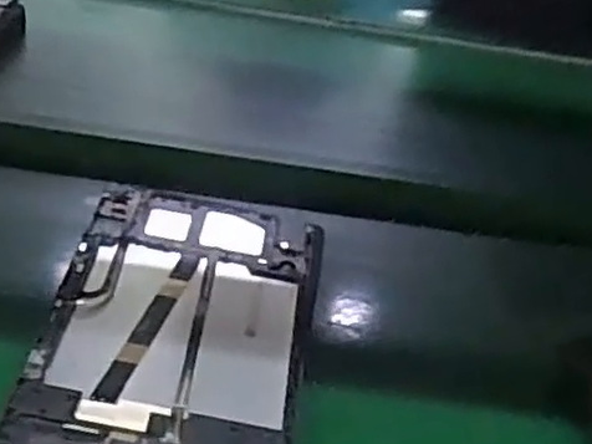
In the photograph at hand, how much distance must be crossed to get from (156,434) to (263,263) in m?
0.168

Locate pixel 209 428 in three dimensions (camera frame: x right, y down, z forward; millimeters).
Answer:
(-47, 111, 450)

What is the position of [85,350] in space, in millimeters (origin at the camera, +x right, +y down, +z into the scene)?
(-122, 74, 481)

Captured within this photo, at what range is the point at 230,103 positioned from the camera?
39.07 inches

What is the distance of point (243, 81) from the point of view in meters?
0.991

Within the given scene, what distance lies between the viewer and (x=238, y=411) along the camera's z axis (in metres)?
0.464

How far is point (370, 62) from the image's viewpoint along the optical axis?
1014mm

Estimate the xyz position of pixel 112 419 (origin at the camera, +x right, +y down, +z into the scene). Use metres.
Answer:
(-0.097, 0.105, 0.440)

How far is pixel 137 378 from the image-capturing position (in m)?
0.470

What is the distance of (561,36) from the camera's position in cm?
101.6

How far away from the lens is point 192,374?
48.1 centimetres

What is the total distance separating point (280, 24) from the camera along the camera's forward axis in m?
0.988

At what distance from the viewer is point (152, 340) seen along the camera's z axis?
49.7cm

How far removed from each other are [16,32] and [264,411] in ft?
1.715

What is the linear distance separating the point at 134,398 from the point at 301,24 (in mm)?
628

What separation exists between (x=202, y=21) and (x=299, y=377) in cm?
56.3

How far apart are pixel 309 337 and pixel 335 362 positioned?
0.024 metres
